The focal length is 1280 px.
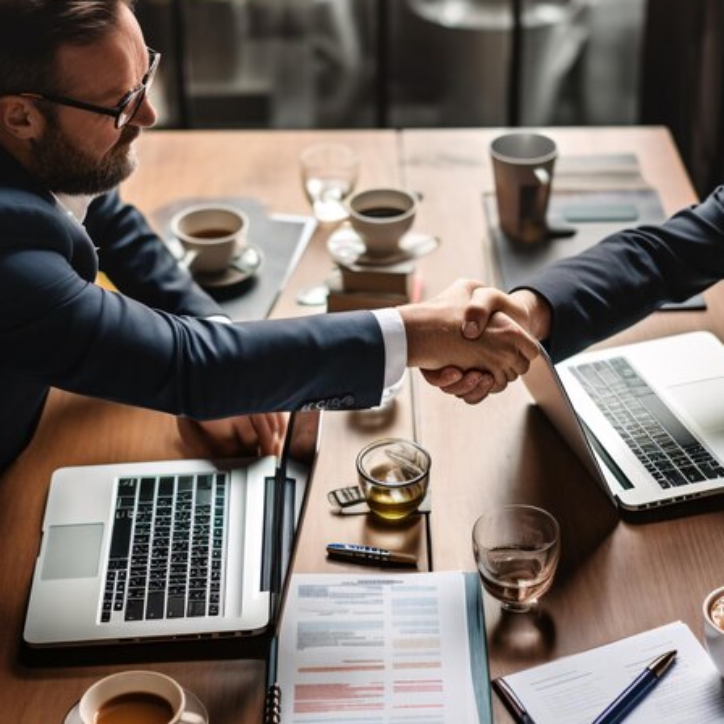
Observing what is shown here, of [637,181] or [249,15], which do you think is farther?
[249,15]

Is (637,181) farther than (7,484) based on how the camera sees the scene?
Yes

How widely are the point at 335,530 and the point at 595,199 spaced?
39.9 inches

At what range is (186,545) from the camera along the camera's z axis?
1.56 metres

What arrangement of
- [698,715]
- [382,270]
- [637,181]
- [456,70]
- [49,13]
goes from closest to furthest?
[698,715], [49,13], [382,270], [637,181], [456,70]

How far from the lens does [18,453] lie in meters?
1.79

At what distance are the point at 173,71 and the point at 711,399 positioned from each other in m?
2.40

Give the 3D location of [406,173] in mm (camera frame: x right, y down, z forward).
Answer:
(86, -364, 2488)

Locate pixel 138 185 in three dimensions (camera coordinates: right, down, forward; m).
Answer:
(-0.42, -0.34, 2.46)

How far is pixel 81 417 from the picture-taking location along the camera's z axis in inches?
72.4

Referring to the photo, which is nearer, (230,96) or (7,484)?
(7,484)

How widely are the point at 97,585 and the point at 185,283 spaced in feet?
2.19

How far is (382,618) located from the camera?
1.45m

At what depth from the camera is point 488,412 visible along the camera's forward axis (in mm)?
1810

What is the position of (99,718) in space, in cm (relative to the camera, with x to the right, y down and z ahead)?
(-27, 36, 131)

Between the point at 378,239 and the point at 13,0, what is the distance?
26.7 inches

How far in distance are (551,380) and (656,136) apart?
116 centimetres

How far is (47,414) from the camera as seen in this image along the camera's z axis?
6.07 ft

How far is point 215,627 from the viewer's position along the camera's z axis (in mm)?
1433

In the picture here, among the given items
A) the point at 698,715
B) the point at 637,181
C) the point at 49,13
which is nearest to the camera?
the point at 698,715

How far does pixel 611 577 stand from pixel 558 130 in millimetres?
1388

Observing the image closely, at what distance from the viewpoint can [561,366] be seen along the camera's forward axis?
187cm

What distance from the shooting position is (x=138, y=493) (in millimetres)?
1652
